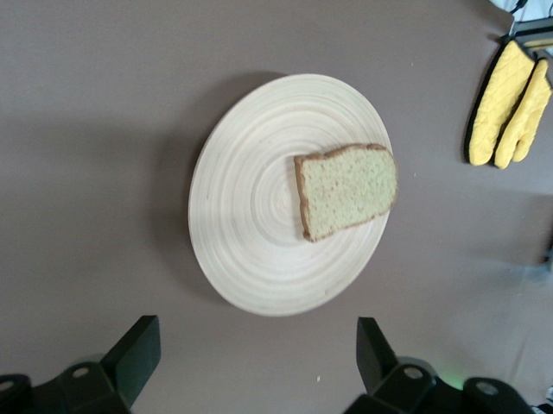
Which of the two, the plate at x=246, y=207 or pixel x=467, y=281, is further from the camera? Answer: pixel x=467, y=281
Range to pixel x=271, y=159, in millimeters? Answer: Roughly 412 millimeters.
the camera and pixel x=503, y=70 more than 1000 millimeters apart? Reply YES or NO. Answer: NO
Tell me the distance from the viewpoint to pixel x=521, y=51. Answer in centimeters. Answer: Looks like 62.6 centimeters.
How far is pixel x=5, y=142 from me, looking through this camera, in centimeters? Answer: It's about 28.0 centimeters away.
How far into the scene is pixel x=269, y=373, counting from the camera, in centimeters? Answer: Depth: 51.6 centimeters.
